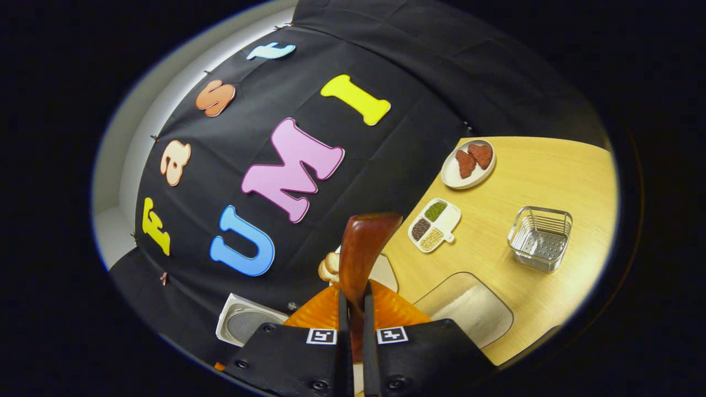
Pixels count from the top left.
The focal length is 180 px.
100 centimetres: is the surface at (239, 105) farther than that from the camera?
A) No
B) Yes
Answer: A) No
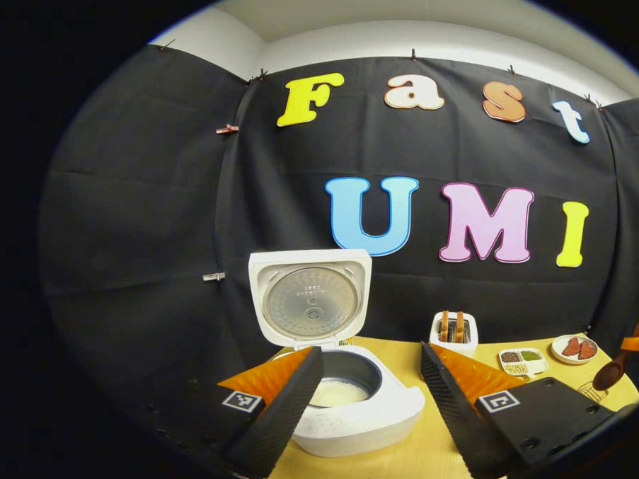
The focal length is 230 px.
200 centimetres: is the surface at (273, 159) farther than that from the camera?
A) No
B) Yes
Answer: A) No
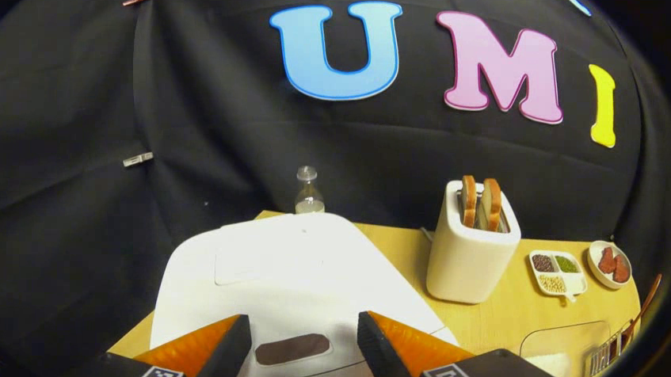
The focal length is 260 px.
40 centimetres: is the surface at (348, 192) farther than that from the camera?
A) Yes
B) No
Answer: A) Yes
